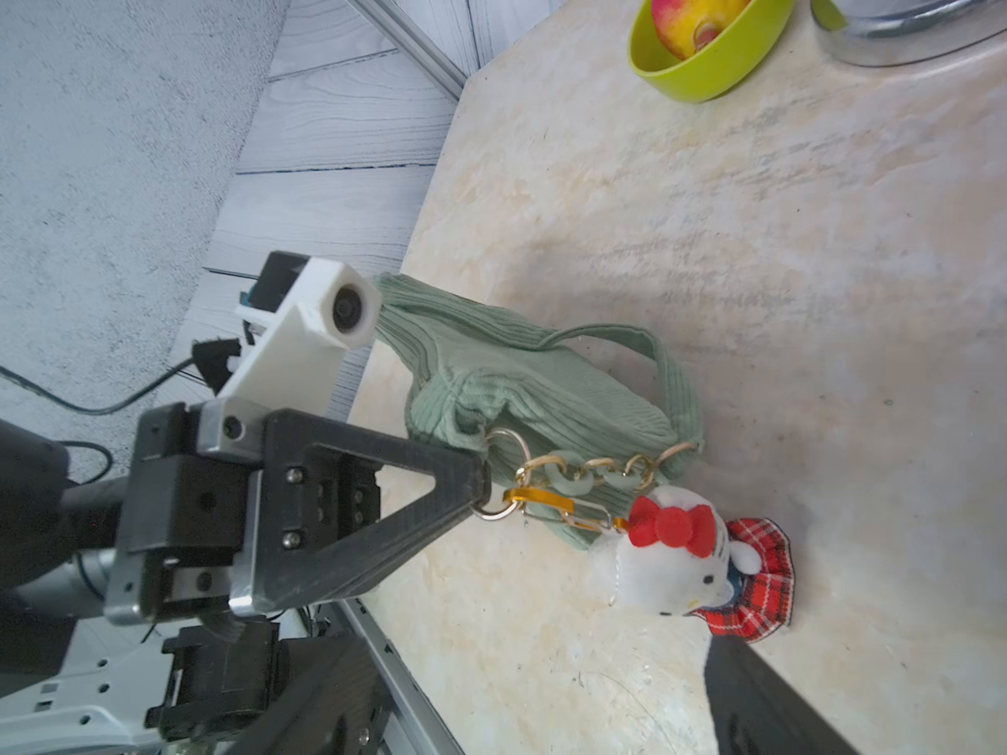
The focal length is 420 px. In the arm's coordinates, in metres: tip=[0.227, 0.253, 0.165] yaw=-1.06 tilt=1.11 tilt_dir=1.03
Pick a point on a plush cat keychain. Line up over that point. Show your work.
Plush cat keychain: at (664, 568)
Going straight down, the gripper lands at: (753, 626)
Gap right in the picture ≈ -0.006 m
Gap up in the picture ≈ 0.018 m
Picture right, in the arm's axes = (cos(yaw), sin(yaw)) = (cos(-1.06), sin(-1.06)) = (0.489, -0.872)
Picture up, in the arm's axes = (-sin(yaw), cos(yaw)) = (0.872, 0.489)
Move = gap right × picture right + gap up × picture up = -0.006 × (0.489, -0.872) + 0.018 × (0.872, 0.489) = (0.013, 0.014) m
Target = tip + move = (0.227, 0.253) + (0.013, 0.014) = (0.240, 0.267) m
Distance to move = √(0.013² + 0.014²) = 0.019 m
Lined up before the move (within 0.02 m)? 0.019 < 0.02, so yes
